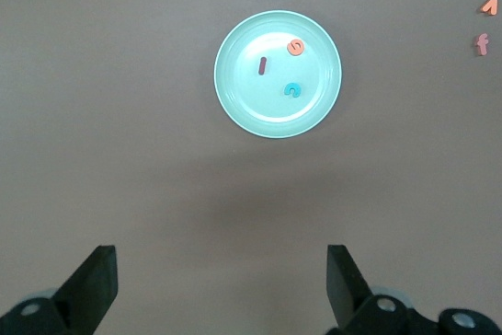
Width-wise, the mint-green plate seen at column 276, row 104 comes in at 19.6cm.
